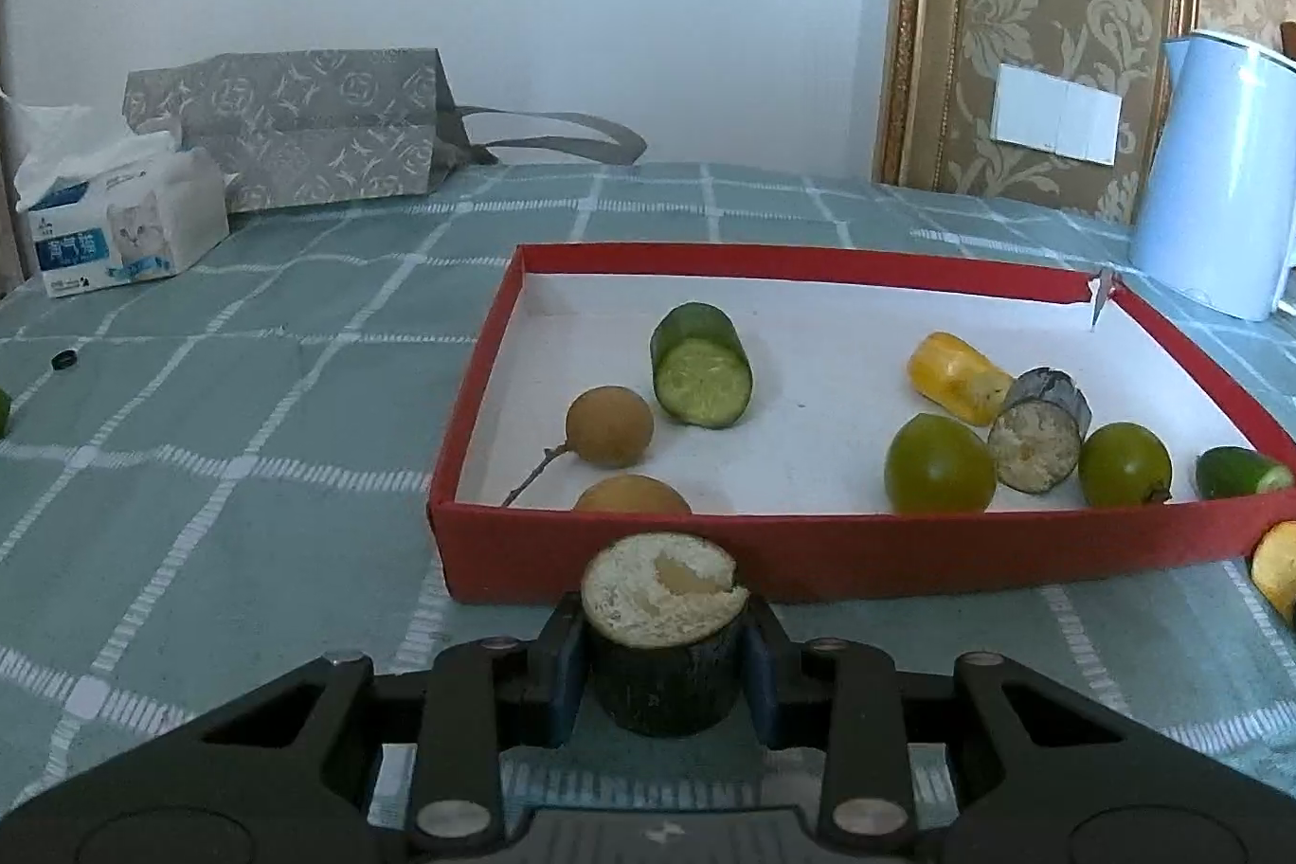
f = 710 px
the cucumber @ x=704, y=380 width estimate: 32 mm
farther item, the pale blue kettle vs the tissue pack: the pale blue kettle
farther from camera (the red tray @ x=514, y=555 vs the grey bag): the grey bag
